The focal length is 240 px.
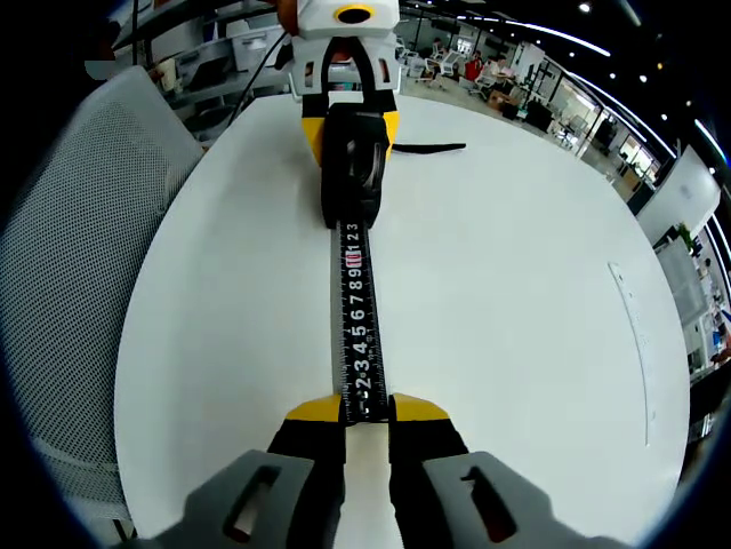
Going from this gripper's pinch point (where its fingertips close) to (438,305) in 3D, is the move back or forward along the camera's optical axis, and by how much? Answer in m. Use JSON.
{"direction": "forward", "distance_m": 0.037}

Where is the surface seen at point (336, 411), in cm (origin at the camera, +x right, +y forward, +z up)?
(-1.3, 8.9, -5.3)

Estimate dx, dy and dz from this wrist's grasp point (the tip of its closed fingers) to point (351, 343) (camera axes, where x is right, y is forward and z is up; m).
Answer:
(-0.013, 0.002, 0.029)

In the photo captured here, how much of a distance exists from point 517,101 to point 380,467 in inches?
181.73

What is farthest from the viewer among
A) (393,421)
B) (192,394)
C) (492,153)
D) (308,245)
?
(492,153)

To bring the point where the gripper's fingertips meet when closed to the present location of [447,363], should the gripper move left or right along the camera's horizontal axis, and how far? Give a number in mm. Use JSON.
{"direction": "right", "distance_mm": 46}

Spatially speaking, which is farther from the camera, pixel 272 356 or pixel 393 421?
pixel 272 356

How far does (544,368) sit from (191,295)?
27.5 cm

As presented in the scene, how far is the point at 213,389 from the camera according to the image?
11.5cm

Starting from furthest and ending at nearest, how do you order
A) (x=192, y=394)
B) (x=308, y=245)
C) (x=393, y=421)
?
1. (x=308, y=245)
2. (x=192, y=394)
3. (x=393, y=421)

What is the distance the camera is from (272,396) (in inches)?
4.74

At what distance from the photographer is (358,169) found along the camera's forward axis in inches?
5.86

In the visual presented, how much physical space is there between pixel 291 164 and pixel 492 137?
373 millimetres

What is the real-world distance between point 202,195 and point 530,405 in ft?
1.14

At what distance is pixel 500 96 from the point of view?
261.3 centimetres

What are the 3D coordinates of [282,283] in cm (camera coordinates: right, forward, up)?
(-5.9, 15.8, 0.0)

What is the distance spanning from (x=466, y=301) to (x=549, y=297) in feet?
0.32

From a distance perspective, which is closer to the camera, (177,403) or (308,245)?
(177,403)

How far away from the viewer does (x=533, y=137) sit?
1.462ft

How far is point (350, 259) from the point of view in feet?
0.53

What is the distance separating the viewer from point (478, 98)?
297.1 cm

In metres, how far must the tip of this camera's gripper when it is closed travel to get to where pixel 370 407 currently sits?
0.02

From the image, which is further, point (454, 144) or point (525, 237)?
point (454, 144)

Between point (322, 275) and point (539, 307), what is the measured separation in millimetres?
183

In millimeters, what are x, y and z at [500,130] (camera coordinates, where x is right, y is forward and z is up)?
(290, 397, 333)

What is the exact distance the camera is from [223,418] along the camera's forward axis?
0.354 feet

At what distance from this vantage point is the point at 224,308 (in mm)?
143
